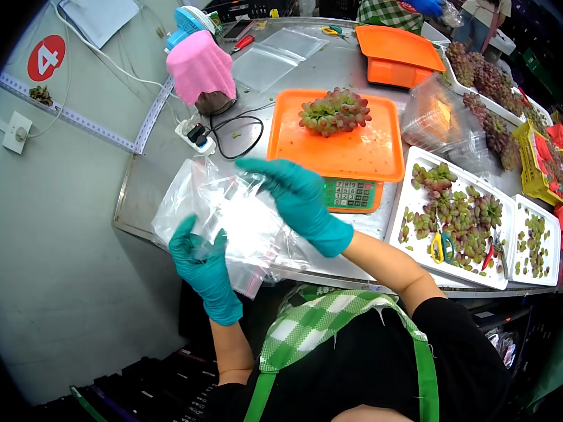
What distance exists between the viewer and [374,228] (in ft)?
1.678

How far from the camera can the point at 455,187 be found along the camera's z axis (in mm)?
485

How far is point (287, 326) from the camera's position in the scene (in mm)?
238

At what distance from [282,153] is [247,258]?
262mm

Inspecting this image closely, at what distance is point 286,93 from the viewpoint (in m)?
0.487

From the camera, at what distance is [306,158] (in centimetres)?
45.2

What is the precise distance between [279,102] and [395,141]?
0.957 feet

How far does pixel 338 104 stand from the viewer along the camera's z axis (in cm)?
39.1

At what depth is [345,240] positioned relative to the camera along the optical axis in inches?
10.08

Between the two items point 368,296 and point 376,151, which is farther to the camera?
point 376,151

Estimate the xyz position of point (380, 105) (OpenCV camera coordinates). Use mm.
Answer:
(243, -268, 453)

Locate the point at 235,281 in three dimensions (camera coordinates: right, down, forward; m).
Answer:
(-0.117, 0.174, 0.513)

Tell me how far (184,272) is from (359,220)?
16.73 inches

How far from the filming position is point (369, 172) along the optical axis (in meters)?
0.425

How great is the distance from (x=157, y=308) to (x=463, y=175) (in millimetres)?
1517

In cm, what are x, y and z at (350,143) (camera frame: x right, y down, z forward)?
(15.1, -15.2, 44.6)

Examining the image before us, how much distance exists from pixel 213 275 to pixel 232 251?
27.1 centimetres

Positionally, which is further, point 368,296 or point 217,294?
point 217,294

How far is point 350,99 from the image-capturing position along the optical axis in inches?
15.21

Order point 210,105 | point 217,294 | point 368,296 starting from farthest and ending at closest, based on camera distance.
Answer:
point 210,105, point 217,294, point 368,296

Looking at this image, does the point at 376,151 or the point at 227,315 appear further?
the point at 376,151

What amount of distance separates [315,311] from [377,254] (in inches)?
4.37

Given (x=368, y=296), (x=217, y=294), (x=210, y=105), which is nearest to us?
(x=368, y=296)
